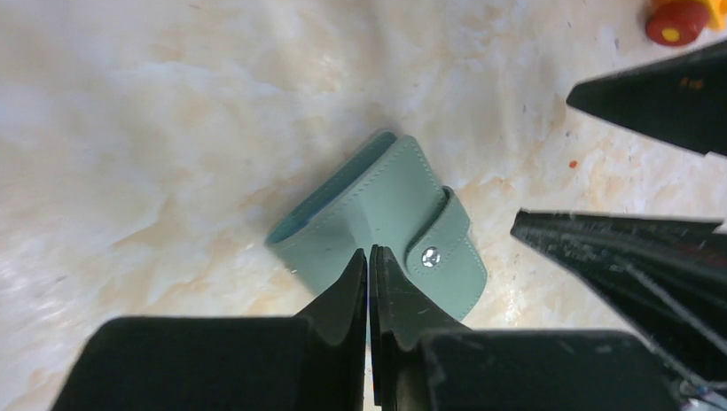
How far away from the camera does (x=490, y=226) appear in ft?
0.733

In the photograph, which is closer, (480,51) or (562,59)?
(480,51)

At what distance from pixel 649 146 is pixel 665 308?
191mm

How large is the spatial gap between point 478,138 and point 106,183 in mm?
166

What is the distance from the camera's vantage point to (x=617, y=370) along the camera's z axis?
0.031 metres

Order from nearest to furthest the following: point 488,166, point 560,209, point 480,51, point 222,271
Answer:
1. point 222,271
2. point 480,51
3. point 488,166
4. point 560,209

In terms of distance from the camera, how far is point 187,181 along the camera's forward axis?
0.482 ft

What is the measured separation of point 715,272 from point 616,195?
7.74 inches

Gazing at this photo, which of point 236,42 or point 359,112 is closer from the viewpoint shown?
point 236,42

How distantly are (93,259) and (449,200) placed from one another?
146 mm

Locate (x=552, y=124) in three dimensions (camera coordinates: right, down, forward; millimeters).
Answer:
(111, -48, 221)

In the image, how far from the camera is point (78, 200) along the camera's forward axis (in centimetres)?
13.4

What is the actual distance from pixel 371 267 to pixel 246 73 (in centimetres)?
8.6

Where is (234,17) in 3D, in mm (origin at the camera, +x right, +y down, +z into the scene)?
(-46, -67, 137)

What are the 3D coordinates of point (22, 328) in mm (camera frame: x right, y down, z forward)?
(-121, 44, 139)

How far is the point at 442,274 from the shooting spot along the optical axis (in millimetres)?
188

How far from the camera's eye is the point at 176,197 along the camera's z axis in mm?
147

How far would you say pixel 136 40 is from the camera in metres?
0.128

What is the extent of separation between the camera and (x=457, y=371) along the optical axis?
31 mm

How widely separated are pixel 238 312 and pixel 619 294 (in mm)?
154

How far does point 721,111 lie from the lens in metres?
0.142

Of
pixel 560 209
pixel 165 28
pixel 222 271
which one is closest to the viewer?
pixel 165 28

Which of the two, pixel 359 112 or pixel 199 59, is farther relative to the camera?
pixel 359 112
